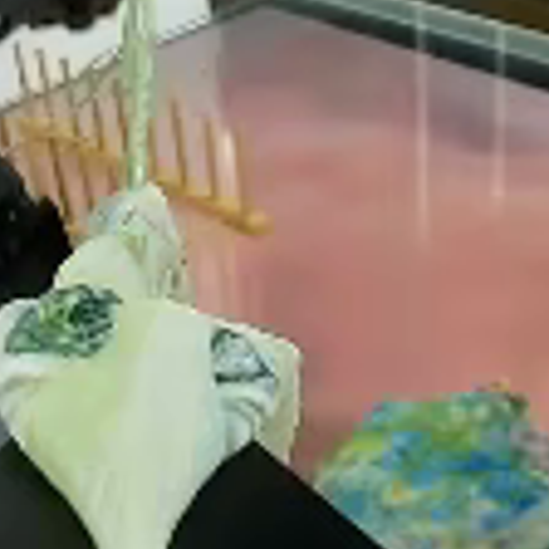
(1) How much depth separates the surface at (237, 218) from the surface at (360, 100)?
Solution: The range offset of the surface at (360, 100) beyond the surface at (237, 218) is 0.180 metres.
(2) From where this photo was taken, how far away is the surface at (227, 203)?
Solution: The depth of the surface at (227, 203) is 0.974 metres.
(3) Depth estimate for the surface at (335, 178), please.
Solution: The camera's distance to the surface at (335, 178) comes out to 1.009 metres.
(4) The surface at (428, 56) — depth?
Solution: The camera's distance to the surface at (428, 56) comes out to 1.207 metres.
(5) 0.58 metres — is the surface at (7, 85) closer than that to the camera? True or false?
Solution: False.
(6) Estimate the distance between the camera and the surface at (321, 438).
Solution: Measured from the camera, the surface at (321, 438) is 0.730 metres away.
